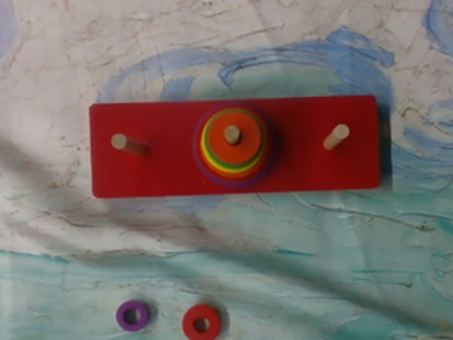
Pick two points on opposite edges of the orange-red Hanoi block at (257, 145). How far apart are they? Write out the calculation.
Actual size ≈ 17.9 cm
Edge pixels: (91, 151), (378, 142)
Apparent size = √((378 − 91)² + (151 − 142)²) = 287 px
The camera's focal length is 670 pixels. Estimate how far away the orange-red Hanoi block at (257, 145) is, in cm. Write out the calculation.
Depth = focal length × actual size / apparent size = 670 × 17.9 / 287 = 41.8 cm
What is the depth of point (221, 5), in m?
0.431
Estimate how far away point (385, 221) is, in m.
0.428
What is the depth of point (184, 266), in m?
0.426
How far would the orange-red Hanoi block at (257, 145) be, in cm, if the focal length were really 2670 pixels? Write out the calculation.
Depth = focal length × actual size / apparent size = 2670 × 17.9 / 287 = 166.5 cm
